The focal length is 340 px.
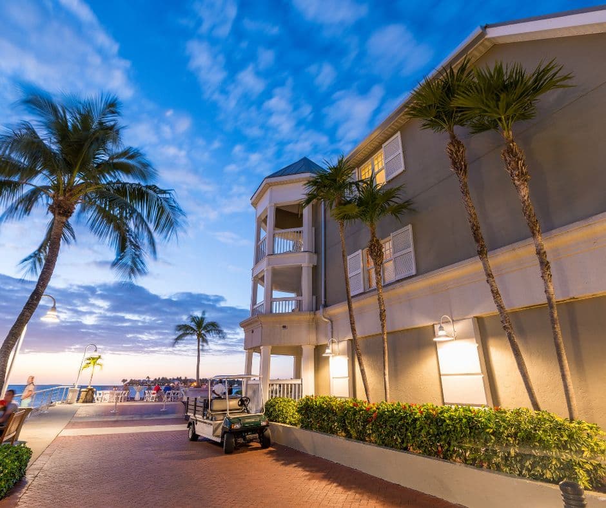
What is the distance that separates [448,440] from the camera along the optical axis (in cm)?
614

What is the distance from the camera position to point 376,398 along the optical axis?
11070 millimetres

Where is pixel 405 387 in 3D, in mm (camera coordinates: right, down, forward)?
(3013, 3945, 9992)

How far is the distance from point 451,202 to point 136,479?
10.4m

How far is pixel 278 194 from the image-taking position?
17078mm

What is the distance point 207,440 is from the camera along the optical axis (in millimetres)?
12312

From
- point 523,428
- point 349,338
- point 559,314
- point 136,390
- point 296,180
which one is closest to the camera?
point 523,428

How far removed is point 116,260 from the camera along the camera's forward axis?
38.0ft

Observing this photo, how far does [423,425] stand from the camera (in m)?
6.65

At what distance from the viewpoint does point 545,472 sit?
189 inches

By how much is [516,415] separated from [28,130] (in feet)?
45.0

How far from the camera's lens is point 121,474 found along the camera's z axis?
7727mm

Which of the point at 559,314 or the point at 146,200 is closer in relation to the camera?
the point at 559,314

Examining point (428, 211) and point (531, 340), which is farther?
point (428, 211)

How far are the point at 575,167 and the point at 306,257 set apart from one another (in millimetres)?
10648

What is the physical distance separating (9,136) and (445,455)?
43.1 ft

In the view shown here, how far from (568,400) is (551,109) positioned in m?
6.19

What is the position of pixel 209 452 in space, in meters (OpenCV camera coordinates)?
(-2.79, 5.95, 10.13)

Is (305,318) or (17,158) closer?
(17,158)

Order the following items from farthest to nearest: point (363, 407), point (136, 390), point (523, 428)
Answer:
point (136, 390) → point (363, 407) → point (523, 428)

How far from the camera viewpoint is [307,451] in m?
9.72

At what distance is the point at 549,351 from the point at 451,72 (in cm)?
626

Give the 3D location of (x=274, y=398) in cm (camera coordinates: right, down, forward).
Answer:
(-107, 537, 1262)
